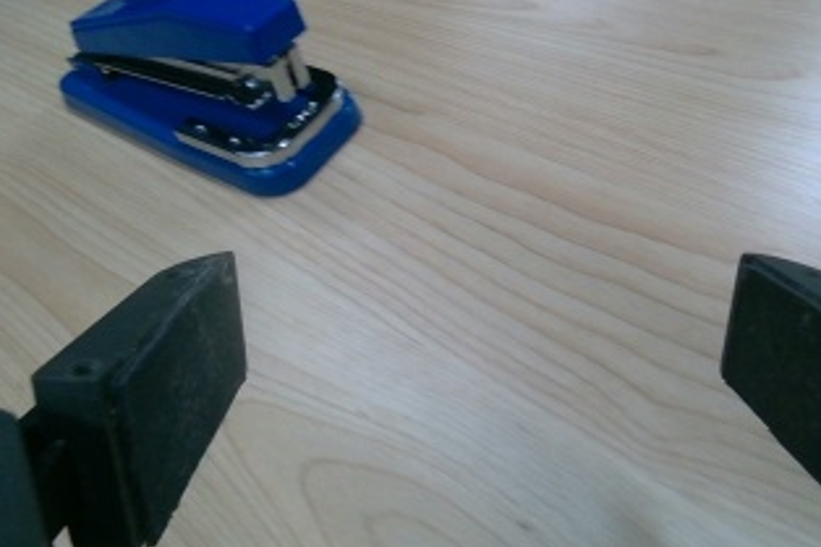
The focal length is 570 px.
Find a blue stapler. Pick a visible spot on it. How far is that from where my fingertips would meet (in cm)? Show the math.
Where the fingertips would meet: pixel (483, 284), depth ≈ 11.2 cm
Blue stapler: pixel (192, 74), depth ≈ 21.2 cm
Ahead = object depth - fingertip depth = 21.2 - 11.2 = 10.0 cm
Right of the fingertips ≈ -10.1 cm
Down from the fingertips ≈ -7.2 cm
Distance = √(ahead² + right² + down²) = √(10.0² + (-10.1)² + (-7.2)²) = 15.9 cm
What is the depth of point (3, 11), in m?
0.316
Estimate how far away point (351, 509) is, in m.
0.135
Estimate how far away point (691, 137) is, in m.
0.207
